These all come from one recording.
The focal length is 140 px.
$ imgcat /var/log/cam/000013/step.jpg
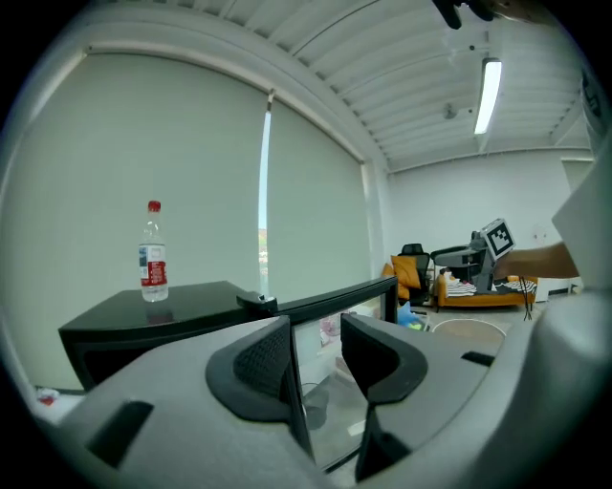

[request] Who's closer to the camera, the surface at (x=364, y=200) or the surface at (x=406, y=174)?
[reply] The surface at (x=364, y=200).
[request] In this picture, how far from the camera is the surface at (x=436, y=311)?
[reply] ~179 cm.
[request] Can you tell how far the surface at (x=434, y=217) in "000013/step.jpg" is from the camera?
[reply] ~222 cm.
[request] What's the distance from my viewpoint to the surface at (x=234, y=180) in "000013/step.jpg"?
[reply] ~78 cm.
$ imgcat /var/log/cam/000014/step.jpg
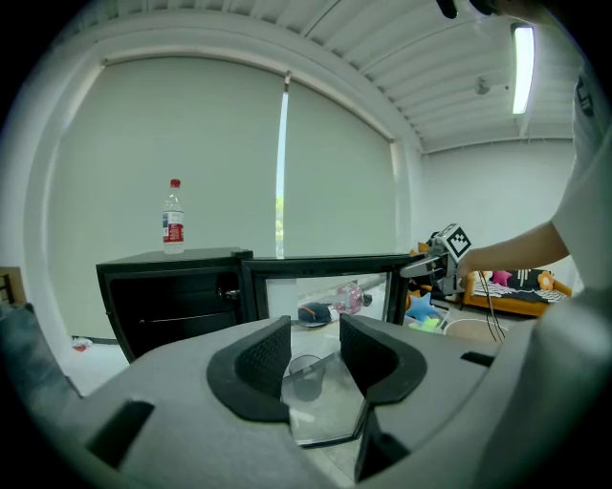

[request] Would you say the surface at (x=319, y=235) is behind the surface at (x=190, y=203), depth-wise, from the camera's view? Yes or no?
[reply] Yes.
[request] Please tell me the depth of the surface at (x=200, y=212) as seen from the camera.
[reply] ~71 cm.
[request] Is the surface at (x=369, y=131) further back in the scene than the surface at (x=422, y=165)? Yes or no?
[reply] No.
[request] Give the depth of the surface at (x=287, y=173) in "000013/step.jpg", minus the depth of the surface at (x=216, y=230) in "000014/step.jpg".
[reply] 31 cm.
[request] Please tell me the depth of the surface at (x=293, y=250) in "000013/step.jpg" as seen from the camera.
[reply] ~108 cm.
